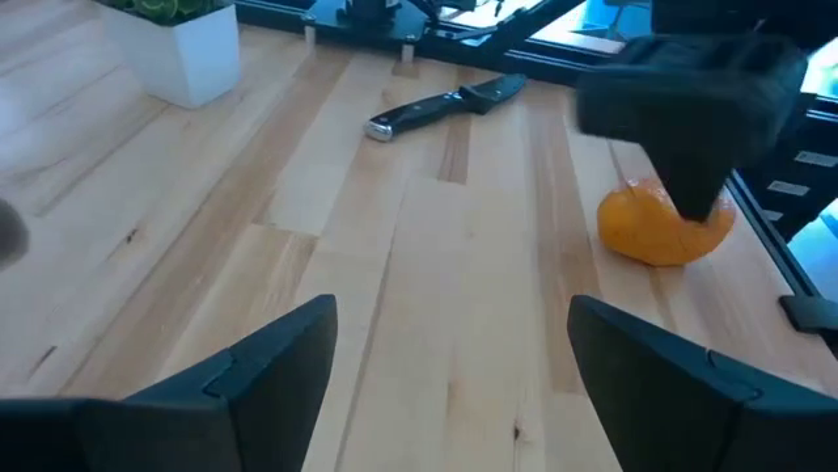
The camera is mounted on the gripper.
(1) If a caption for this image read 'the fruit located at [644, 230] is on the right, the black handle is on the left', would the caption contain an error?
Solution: no
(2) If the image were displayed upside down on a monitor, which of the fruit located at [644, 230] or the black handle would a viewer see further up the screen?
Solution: the fruit
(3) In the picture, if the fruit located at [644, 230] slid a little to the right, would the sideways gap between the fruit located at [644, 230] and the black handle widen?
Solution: yes
